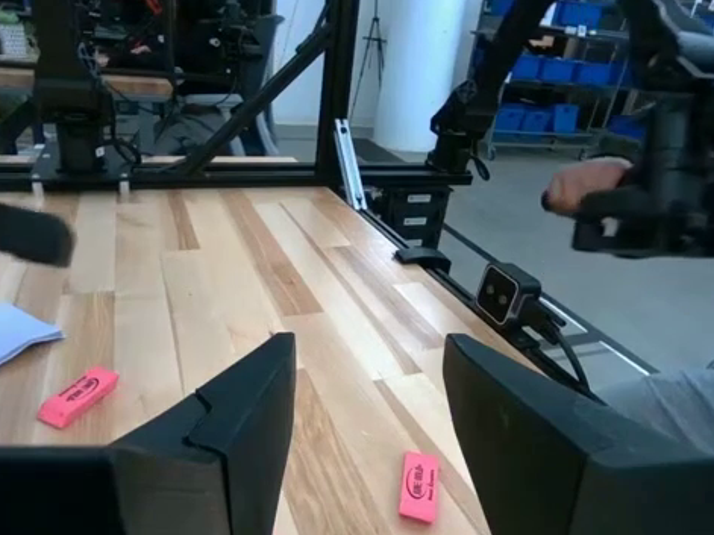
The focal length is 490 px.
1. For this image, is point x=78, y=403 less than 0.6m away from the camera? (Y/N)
Y
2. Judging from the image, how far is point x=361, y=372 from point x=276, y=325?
Around 0.088m
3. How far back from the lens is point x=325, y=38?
Around 0.709m
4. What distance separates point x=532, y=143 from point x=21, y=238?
Around 4.890m
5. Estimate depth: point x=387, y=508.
Around 0.264m
